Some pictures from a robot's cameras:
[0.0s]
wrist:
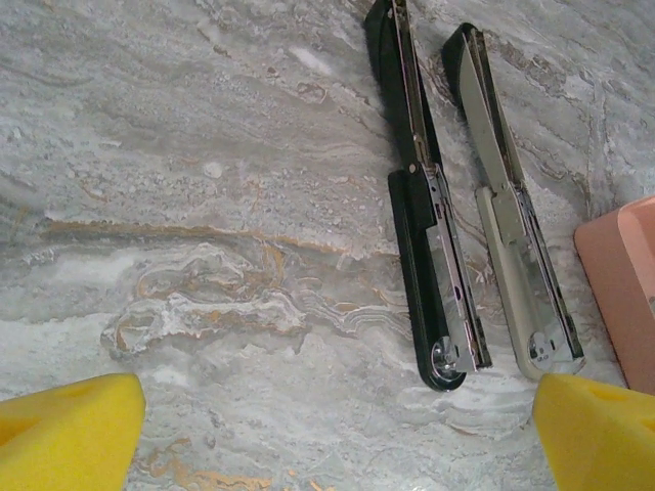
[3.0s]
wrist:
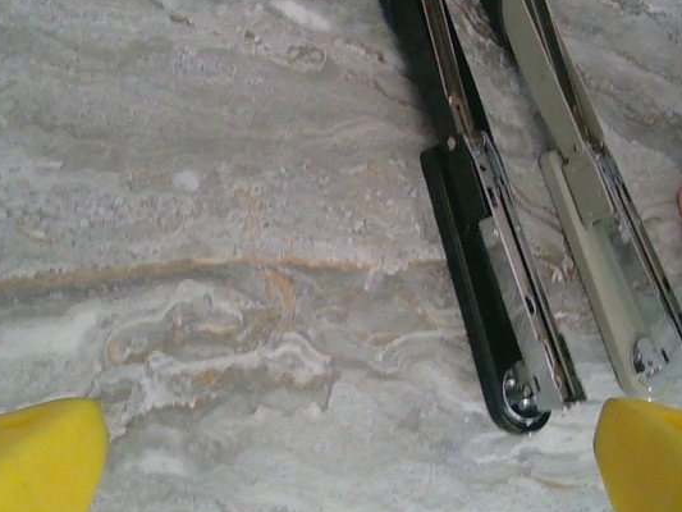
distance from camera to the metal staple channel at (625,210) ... 276 mm.
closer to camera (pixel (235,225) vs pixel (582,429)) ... Pixel (235,225).
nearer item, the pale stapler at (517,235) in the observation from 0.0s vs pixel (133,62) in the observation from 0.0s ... Pixel (133,62) in the observation from 0.0s.
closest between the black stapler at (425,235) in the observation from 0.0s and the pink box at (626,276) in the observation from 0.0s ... The black stapler.
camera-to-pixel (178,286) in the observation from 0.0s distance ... 211 mm.
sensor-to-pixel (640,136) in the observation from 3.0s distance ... 343 mm.
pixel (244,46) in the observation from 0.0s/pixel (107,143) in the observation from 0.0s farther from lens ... Pixel (244,46) in the observation from 0.0s.
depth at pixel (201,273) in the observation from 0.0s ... 218 mm.
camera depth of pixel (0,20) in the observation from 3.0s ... 207 mm.
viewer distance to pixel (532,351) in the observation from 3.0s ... 233 mm.
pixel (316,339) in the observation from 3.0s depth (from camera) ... 226 mm.
